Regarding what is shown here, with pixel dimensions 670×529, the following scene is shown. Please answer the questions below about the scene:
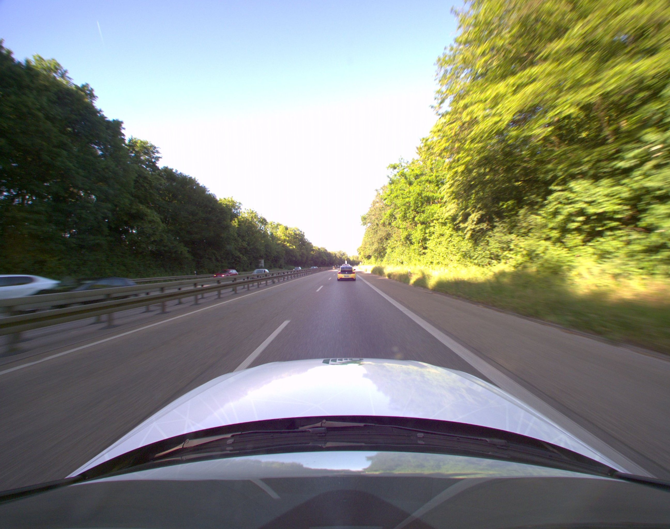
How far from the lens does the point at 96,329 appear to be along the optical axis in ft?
22.5

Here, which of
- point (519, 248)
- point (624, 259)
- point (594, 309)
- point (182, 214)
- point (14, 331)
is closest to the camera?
point (14, 331)

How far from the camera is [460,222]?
623 inches

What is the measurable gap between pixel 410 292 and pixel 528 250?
5.75m

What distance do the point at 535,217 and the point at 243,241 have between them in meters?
54.3

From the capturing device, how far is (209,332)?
5.86 meters

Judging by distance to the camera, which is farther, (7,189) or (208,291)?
(7,189)

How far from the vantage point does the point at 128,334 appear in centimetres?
581

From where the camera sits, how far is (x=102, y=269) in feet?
79.8

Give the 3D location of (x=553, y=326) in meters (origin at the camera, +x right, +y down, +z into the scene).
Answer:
(5.12, 1.51, 6.00)

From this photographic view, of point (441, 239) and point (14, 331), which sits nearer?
point (14, 331)

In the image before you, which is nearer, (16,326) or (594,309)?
(16,326)

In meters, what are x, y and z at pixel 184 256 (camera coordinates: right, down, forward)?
(-20.07, -0.84, 32.49)

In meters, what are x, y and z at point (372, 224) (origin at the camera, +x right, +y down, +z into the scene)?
(6.84, -7.92, 52.59)

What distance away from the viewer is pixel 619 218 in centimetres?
917

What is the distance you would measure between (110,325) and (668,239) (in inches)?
609

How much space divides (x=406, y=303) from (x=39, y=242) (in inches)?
1087

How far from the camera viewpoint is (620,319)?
4.78 metres

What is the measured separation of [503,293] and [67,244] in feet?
103

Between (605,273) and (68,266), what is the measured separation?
35.0m

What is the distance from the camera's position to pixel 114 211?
26.2 meters

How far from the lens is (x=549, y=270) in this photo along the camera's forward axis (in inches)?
397

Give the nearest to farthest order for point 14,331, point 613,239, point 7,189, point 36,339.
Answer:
point 14,331
point 36,339
point 613,239
point 7,189
